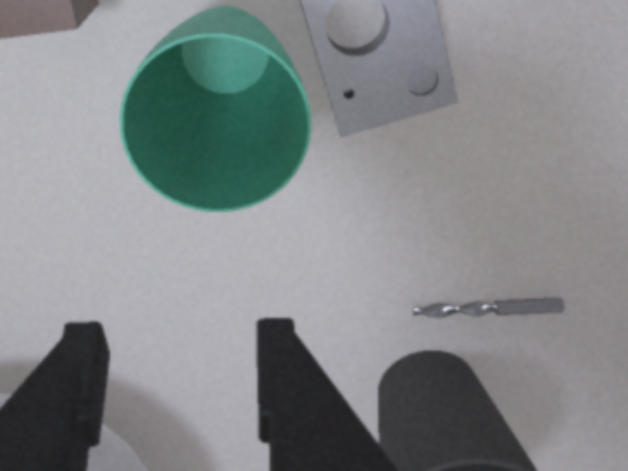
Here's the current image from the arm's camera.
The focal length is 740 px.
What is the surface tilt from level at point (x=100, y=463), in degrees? 83 degrees
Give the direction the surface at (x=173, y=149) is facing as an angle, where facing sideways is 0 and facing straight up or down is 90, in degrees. 6 degrees
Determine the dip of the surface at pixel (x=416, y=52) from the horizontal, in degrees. 0 degrees
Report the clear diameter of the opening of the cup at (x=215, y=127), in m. 0.06 m
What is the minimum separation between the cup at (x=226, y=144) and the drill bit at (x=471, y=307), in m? 0.13 m
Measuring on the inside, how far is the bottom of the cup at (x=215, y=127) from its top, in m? 0.08 m
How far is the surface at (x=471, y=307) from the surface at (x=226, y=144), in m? 0.15 m
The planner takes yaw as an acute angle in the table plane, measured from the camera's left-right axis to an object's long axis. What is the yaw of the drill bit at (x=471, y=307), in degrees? 1 degree
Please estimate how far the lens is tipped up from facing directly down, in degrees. 30 degrees
